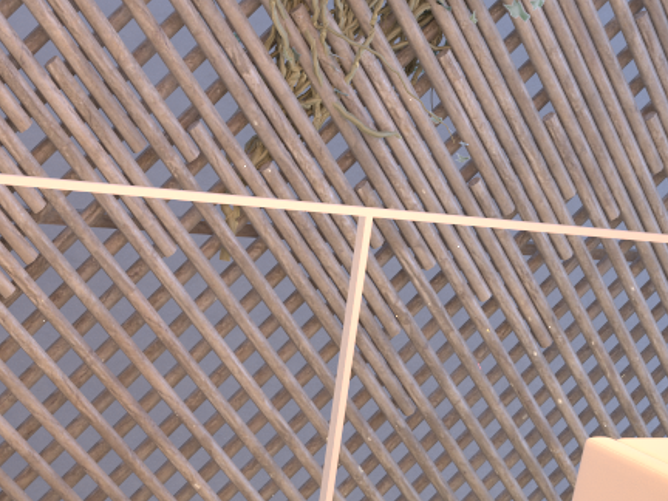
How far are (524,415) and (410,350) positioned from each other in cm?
43

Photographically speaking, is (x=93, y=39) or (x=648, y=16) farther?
(x=648, y=16)

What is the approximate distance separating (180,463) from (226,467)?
0.12 metres

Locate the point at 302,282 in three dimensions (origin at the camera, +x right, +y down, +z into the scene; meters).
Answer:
(-0.07, 0.08, 2.97)

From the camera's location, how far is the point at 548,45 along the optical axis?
126 inches

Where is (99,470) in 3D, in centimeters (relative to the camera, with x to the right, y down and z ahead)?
(-51, 47, 279)

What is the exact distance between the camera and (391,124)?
9.95 feet

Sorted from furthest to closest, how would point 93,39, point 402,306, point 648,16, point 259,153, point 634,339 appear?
point 634,339
point 648,16
point 402,306
point 259,153
point 93,39

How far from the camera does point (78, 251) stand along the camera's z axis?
420 cm

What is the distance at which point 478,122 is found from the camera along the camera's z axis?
314cm

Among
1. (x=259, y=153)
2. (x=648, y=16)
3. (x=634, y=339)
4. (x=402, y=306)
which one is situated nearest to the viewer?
(x=259, y=153)

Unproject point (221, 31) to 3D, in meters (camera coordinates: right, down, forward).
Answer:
(-0.23, -0.41, 2.80)

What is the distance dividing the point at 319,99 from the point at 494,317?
81.8 inches

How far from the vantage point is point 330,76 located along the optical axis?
294 centimetres

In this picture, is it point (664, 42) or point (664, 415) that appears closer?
point (664, 42)

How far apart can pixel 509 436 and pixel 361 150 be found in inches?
34.0

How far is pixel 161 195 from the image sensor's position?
128 centimetres

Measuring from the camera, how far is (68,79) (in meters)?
2.65

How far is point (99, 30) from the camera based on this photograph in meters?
2.67

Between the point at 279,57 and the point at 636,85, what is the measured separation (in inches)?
38.5

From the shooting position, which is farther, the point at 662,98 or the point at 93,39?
the point at 662,98

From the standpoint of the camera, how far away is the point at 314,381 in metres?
4.60

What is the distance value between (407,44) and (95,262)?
84 centimetres
